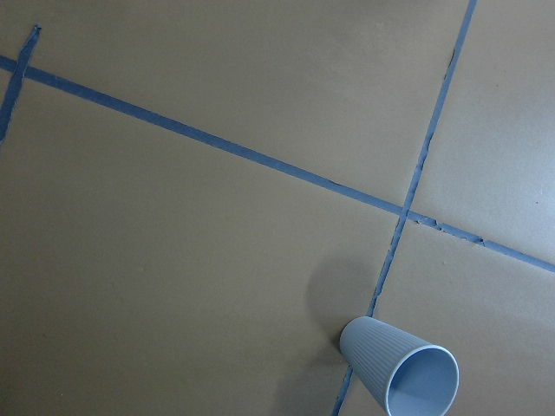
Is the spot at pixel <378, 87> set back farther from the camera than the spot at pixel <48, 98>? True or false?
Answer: True
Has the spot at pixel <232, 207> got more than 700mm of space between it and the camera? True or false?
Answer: False
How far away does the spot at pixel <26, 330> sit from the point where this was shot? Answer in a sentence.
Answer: The distance from the camera to the spot at pixel <26, 330> comes out to 347mm.
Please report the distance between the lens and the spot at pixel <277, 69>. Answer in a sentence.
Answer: The camera is separated from the spot at pixel <277, 69> by 396mm.
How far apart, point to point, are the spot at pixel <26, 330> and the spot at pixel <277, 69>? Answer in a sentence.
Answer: The direct distance between the spot at pixel <26, 330> and the spot at pixel <277, 69> works out to 329mm.
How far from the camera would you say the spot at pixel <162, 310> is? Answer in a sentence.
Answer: The camera sees the spot at pixel <162, 310> at a depth of 385mm.
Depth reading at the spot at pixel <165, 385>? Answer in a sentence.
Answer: The spot at pixel <165, 385> lies at roughly 395mm from the camera.
